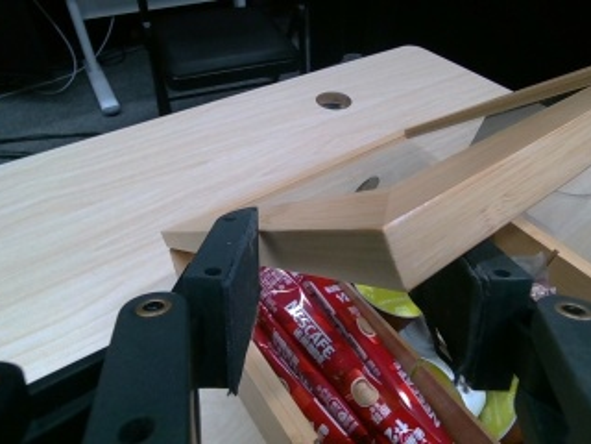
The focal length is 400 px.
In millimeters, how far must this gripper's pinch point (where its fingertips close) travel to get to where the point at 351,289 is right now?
135

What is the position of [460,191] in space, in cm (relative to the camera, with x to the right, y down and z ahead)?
(3.4, -0.6, 8.2)

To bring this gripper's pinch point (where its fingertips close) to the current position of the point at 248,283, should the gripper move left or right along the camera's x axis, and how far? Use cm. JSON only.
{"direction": "left", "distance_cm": 2.3}

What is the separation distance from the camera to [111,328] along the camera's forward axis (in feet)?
1.004

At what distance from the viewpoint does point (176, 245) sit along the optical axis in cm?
25.3

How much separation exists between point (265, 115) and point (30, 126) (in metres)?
1.497

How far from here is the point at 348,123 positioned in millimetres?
516

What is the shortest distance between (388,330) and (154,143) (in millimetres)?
364

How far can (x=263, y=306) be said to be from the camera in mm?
238

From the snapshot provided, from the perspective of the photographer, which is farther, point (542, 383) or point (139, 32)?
point (139, 32)

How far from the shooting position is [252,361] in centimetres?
21.2

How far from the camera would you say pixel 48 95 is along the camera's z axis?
1.773 metres

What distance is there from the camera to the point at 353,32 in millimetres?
1936

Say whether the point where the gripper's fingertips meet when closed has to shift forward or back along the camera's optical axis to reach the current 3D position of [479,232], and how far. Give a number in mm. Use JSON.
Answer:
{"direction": "back", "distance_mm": 29}

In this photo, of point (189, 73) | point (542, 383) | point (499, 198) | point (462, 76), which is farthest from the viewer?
point (189, 73)

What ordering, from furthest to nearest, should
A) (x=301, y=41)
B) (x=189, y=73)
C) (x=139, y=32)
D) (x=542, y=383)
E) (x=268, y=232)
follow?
(x=139, y=32), (x=301, y=41), (x=189, y=73), (x=268, y=232), (x=542, y=383)

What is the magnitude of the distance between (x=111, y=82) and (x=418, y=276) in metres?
2.111

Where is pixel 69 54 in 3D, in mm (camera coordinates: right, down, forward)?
(-1064, -787, 1905)

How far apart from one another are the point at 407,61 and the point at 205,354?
2.210 ft

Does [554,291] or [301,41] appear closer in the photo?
[554,291]

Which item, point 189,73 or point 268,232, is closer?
point 268,232

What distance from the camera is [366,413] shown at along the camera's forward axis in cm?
19.3

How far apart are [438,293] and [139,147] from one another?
17.44 inches

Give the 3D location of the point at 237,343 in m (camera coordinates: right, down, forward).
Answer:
(-0.012, 0.024, 0.081)

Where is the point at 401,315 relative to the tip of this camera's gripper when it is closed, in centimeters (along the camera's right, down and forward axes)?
(5.0, 4.7, 12.0)

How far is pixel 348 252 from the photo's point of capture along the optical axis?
85mm

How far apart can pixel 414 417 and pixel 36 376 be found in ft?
0.827
